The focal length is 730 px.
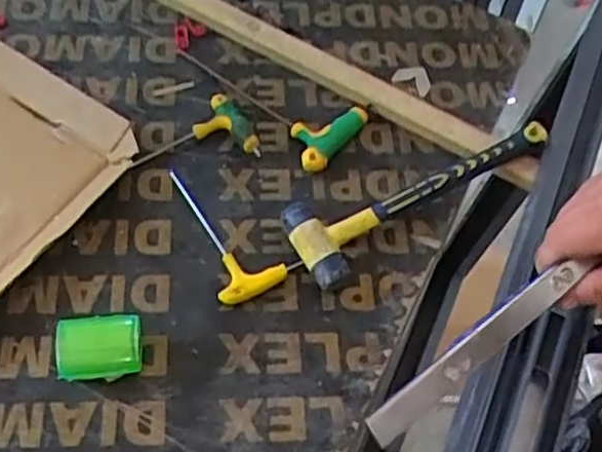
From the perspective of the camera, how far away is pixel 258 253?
63.3cm

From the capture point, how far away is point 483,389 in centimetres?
52.1

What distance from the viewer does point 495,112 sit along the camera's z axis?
29.22 inches

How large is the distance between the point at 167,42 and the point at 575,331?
1.548 ft

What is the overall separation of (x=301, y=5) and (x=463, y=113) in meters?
0.203

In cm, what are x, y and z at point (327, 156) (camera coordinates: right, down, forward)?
(2.5, -6.4, 67.4)

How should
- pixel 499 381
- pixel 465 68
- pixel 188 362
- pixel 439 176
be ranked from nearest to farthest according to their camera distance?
pixel 499 381, pixel 188 362, pixel 439 176, pixel 465 68

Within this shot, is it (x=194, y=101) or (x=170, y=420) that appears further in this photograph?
(x=194, y=101)

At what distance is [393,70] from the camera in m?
0.736

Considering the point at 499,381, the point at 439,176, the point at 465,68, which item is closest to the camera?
the point at 499,381

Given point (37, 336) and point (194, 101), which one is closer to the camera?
point (37, 336)

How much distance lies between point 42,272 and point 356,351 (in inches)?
10.36

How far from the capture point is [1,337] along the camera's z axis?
57.2 centimetres

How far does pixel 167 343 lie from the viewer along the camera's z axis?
23.03 inches

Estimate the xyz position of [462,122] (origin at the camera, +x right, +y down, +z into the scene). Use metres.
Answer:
(0.155, -0.099, 0.706)

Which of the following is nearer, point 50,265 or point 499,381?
point 499,381

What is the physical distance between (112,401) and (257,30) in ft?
1.317

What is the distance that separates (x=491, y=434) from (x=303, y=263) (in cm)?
20.3

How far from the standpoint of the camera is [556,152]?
64.0cm

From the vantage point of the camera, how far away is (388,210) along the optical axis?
0.636 metres

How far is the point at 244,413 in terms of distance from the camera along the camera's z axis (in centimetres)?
56.4

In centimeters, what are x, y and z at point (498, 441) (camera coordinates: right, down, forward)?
(13.6, 14.8, 50.8)

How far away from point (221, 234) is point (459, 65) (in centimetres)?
31.2
